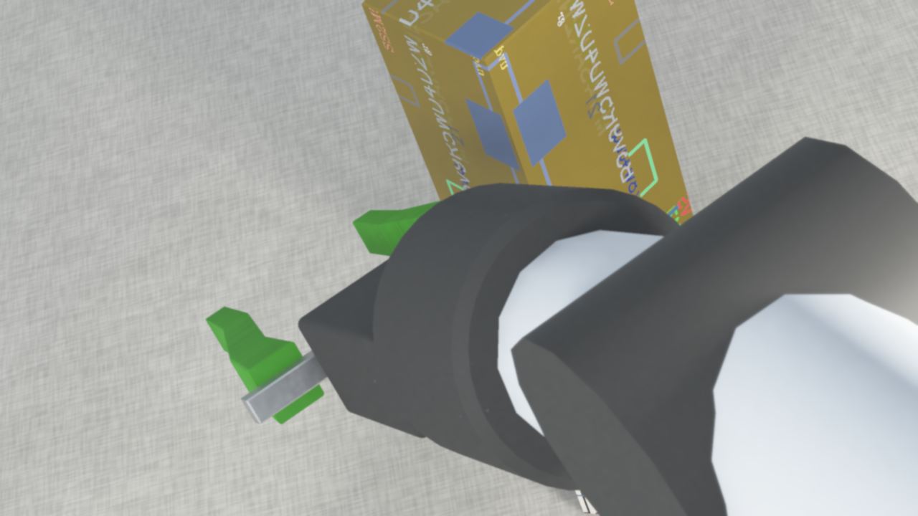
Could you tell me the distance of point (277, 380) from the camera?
0.560 metres

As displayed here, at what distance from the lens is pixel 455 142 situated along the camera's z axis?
2.480 ft

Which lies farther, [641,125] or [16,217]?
[16,217]

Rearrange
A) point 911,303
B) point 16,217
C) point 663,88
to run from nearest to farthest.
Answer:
1. point 911,303
2. point 663,88
3. point 16,217

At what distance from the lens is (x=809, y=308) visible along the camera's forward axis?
370mm

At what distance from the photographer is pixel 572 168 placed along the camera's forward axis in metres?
0.747

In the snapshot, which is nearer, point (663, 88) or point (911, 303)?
point (911, 303)

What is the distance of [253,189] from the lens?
967 mm

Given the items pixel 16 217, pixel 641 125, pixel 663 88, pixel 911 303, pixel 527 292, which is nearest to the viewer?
pixel 911 303

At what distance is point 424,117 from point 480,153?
30 millimetres

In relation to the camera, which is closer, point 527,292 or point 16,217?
point 527,292

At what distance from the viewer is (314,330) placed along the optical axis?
545 millimetres

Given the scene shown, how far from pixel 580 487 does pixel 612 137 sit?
0.342 m

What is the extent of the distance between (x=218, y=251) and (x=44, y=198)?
0.119 meters

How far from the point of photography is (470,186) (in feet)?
2.540

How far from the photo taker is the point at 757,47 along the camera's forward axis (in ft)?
3.072

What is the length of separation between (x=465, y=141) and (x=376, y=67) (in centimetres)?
26.6

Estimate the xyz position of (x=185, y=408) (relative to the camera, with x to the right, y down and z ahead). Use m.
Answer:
(-0.122, 0.068, 0.878)

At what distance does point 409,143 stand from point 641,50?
232mm

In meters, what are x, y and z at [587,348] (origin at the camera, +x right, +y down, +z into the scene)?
(0.025, 0.017, 0.378)

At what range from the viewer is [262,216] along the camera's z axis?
0.952 meters

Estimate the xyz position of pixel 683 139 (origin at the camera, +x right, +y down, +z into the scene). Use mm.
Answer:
(104, -55, 908)

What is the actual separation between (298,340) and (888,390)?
570 millimetres
